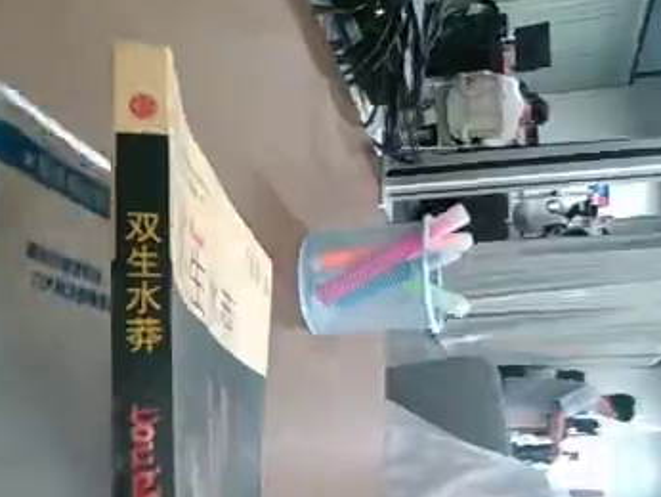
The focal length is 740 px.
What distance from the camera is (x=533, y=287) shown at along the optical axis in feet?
16.257

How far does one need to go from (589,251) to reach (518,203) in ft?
2.854

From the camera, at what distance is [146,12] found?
1.166 feet

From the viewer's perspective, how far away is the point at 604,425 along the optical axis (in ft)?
18.205

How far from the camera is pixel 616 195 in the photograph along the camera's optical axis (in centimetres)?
532.6

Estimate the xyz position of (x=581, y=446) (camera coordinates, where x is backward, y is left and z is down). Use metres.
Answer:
(-5.561, -1.938, 1.524)

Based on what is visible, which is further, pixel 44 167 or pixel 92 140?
pixel 92 140

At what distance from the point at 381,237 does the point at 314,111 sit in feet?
0.462

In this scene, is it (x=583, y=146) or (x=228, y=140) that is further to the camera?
(x=583, y=146)

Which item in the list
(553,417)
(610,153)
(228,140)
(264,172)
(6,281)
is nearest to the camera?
(6,281)

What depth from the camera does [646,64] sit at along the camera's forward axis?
5655mm

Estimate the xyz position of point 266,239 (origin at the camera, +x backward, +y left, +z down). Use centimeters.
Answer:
(-49.4, 4.2, -0.5)

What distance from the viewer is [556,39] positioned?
583.0cm

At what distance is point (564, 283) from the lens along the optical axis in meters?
4.873

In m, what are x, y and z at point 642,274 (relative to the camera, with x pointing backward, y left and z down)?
(-4.705, -1.991, 0.168)

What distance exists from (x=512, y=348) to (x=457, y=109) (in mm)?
1928

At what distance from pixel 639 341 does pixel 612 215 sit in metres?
0.979

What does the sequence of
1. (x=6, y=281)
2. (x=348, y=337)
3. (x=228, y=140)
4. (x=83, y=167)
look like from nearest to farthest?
(x=6, y=281), (x=83, y=167), (x=228, y=140), (x=348, y=337)

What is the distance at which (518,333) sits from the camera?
18.263 ft

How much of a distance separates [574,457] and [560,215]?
1.868 metres

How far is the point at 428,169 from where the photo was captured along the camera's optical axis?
2.969ft

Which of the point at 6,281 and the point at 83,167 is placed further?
the point at 83,167

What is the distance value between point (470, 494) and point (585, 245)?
3840 mm
